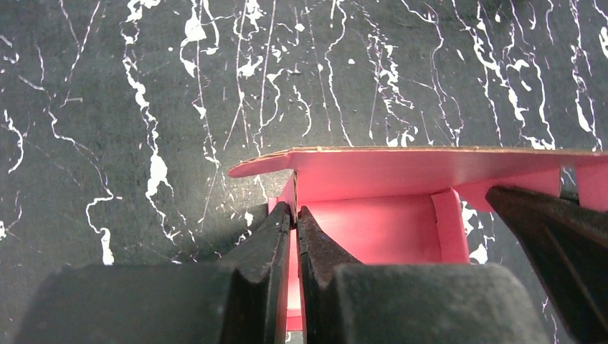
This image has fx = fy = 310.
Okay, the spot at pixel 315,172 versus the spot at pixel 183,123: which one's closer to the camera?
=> spot at pixel 315,172
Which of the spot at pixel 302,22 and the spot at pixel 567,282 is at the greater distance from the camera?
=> spot at pixel 302,22
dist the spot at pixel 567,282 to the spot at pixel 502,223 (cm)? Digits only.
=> 12.5
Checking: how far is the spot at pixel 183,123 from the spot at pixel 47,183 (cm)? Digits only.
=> 9.1
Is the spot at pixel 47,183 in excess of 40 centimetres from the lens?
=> no
